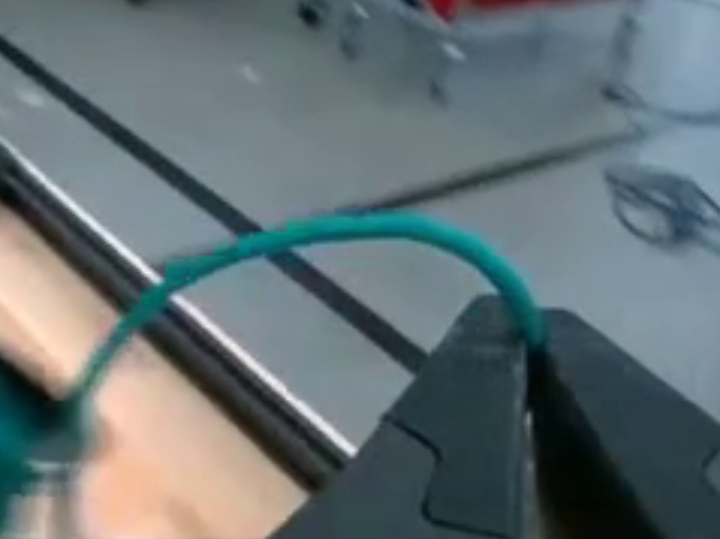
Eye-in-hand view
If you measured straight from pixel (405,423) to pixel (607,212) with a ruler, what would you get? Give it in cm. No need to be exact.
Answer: 260
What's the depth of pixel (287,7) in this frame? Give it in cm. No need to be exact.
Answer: 370
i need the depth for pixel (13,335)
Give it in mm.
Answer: 578
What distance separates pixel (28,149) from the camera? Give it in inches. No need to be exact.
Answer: 96
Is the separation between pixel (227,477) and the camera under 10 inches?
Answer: No
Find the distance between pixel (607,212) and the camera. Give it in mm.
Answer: 2588
